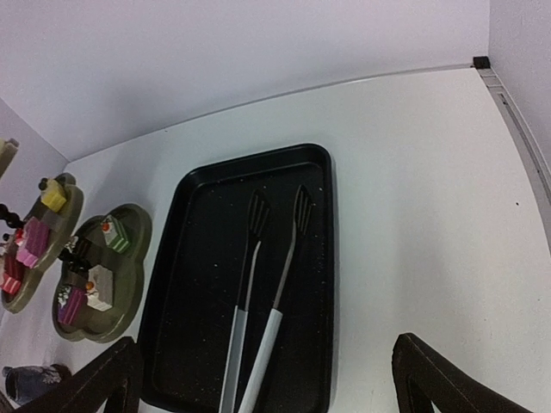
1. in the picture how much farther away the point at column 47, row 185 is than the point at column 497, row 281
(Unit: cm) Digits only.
14
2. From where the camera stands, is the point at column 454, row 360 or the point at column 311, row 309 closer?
point at column 454, row 360
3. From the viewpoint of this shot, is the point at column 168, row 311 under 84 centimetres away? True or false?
true
